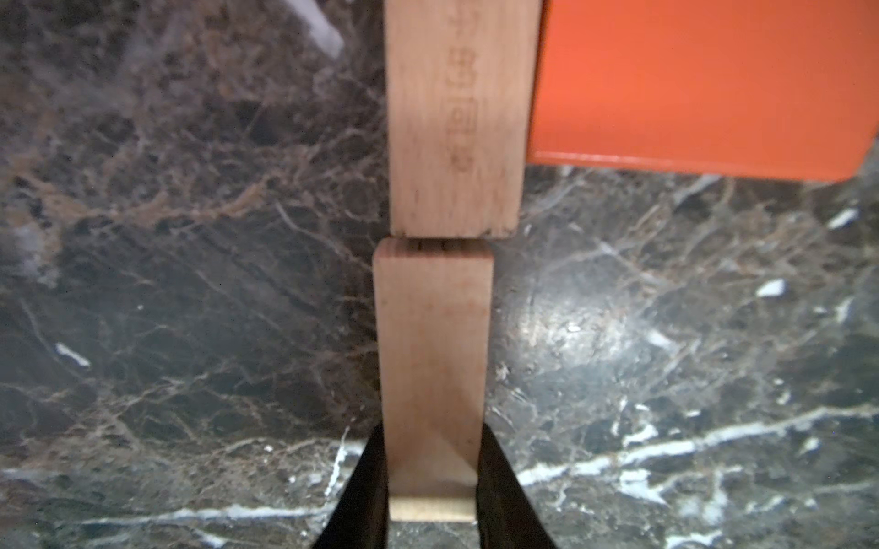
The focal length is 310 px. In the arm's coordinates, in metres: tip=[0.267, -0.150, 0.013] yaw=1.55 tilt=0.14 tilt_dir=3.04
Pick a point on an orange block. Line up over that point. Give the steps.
Orange block: pixel (718, 86)
Where the gripper would land: (432, 440)
Error right in the image ≈ 0.048 m
Error up in the image ≈ 0.088 m
Image right, in the arm's axes = (cos(yaw), sin(yaw)) = (cos(1.55), sin(1.55)) = (0.021, 1.000)
Image up, in the arm's axes = (-sin(yaw), cos(yaw)) = (-1.000, 0.021)
Move = error right · image right + error up · image up = 0.048 · (0.021, 1.000) + 0.088 · (-1.000, 0.021) = (-0.087, 0.050) m
New position = tip + move = (0.267, -0.150) + (-0.087, 0.050) = (0.180, -0.100) m
Distance to move = √((-0.087)² + 0.050²) = 0.100 m
Already lined up (within 0.02 m)? 0.100 ≥ 0.02, so no
